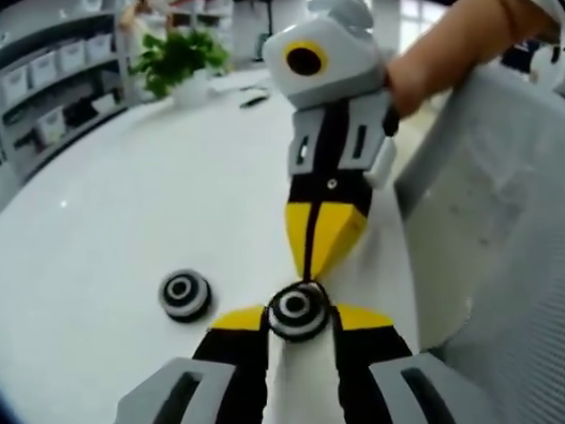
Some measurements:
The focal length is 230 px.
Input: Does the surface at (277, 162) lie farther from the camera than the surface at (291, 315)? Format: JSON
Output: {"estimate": true}
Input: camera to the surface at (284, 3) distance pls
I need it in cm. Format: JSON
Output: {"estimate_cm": 337}
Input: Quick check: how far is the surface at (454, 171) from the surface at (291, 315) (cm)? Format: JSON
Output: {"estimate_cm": 22}
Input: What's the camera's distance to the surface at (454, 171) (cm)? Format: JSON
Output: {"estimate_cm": 20}
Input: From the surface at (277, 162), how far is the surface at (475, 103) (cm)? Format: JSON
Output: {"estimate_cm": 27}
